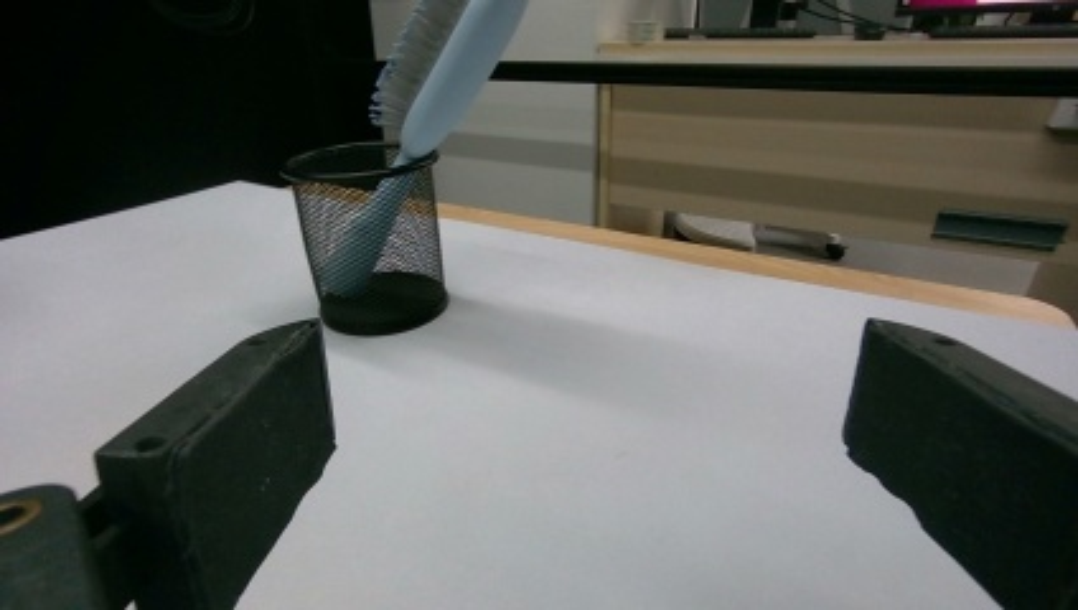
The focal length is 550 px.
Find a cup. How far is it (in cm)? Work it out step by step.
Position in the image: (372, 250)
Edge pixels: (306, 243), (438, 233)
Span in pixels = sqrt((438 - 306)^2 + (243 - 233)^2) = 132 px
Actual span ≈ 7.5 cm
Depth = focal length * actual span / span in pixels = 550 * 7.5 / 132 = 31.2 cm
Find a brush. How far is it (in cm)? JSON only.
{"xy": [453, 36], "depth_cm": 25.7}
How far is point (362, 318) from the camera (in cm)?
32.5
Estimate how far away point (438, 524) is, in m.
0.203
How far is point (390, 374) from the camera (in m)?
0.292
